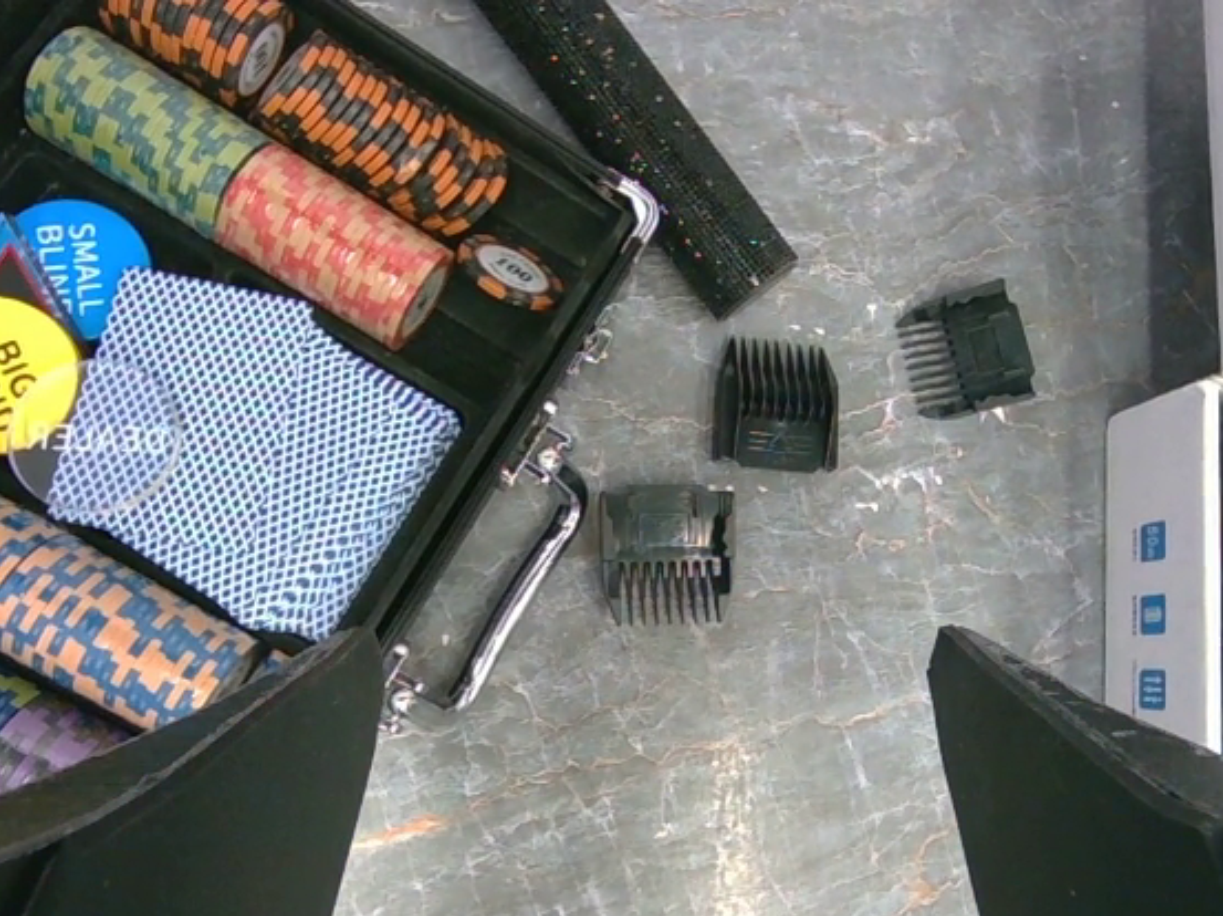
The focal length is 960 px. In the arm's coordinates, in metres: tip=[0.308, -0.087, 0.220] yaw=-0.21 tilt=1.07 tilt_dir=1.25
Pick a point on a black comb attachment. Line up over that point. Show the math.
Black comb attachment: at (779, 392)
Spot straight below the gripper: (544, 683)
Offset right in the picture ≈ 0.087 m
Offset up in the picture ≈ 0.113 m
Picture right, in the arm's axes = (cos(yaw), sin(yaw)) = (cos(-0.21), sin(-0.21)) = (0.978, -0.208)
Picture up, in the arm's axes = (-sin(yaw), cos(yaw)) = (0.208, 0.978)
Move = offset right × picture right + offset up × picture up = 0.087 × (0.978, -0.208) + 0.113 × (0.208, 0.978) = (0.109, 0.092) m
Target = tip + move = (0.308, -0.087) + (0.109, 0.092) = (0.417, 0.005) m
Length of the move = √(0.109² + 0.092²) = 0.143 m
Lined up before moving (within 0.02 m)? 0.143 ≥ 0.02, so no
